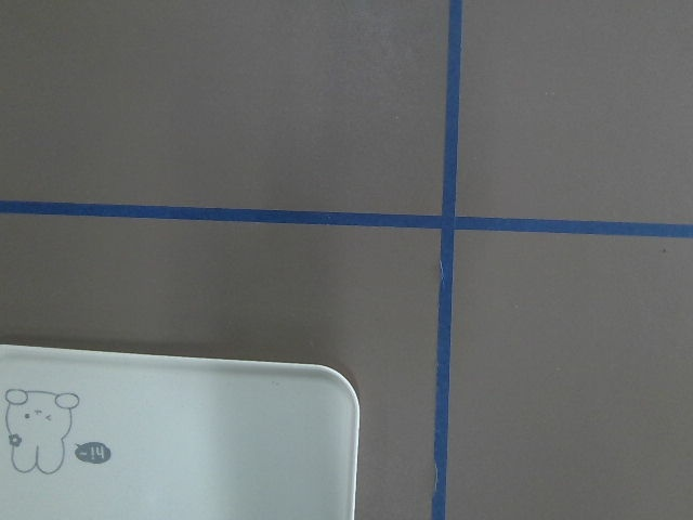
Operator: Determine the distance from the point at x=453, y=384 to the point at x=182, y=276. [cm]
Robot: I get 22.6 centimeters.
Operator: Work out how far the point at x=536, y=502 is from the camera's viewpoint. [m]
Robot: Estimated at 0.372 meters.
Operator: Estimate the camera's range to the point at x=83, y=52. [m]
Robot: Maybe 0.407 meters.
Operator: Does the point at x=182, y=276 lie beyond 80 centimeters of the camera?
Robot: No.
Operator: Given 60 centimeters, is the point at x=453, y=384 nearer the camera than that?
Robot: Yes.
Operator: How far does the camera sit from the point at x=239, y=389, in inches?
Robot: It's roughly 15.1 inches from the lens.
